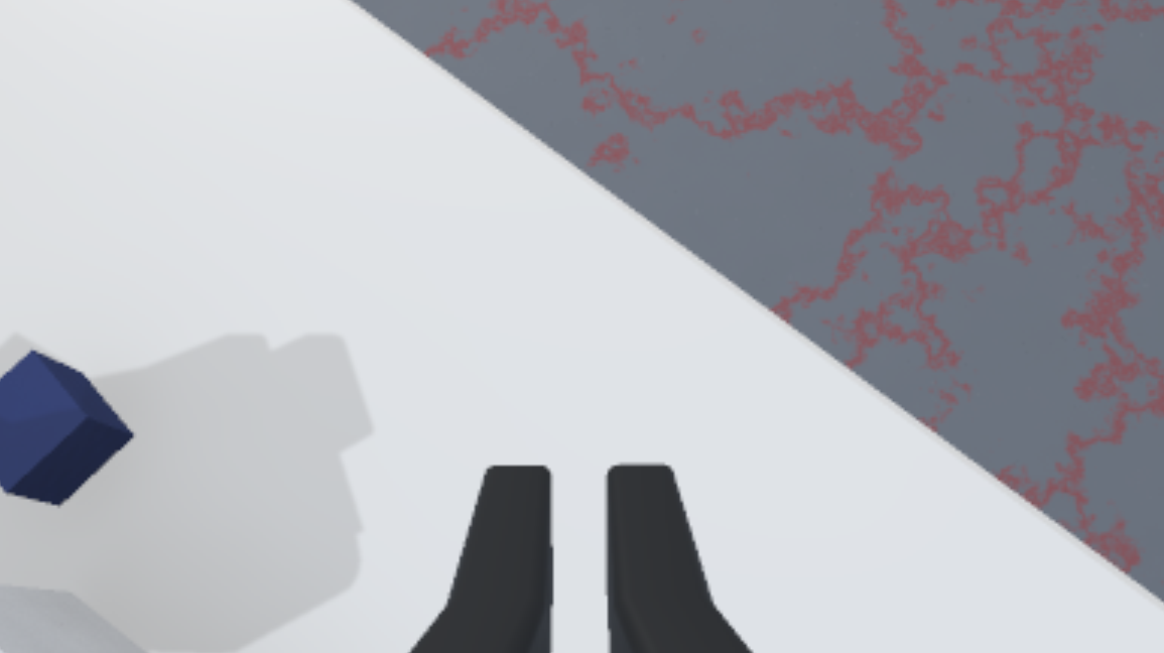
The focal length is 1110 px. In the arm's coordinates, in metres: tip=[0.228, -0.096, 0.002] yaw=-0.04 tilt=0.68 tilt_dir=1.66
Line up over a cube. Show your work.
Cube: at (43, 430)
Going straight down, the gripper lands at: (623, 577)
Gap right in the picture ≈ -0.114 m
Gap up in the picture ≈ 0.027 m
Picture right, in the arm's axes = (cos(yaw), sin(yaw)) = (cos(-0.04), sin(-0.04)) = (0.999, -0.040)
Picture up, in the arm's axes = (-sin(yaw), cos(yaw)) = (0.040, 0.999)
Move = gap right × picture right + gap up × picture up = -0.114 × (0.999, -0.040) + 0.027 × (0.040, 0.999) = (-0.113, 0.032) m
Goal = tip + move = (0.228, -0.096) + (-0.113, 0.032) = (0.115, -0.064) m
Length of the move = √((-0.113)² + 0.032²) = 0.117 m
Lined up before moving (within 0.02 m)? 0.117 ≥ 0.02, so no
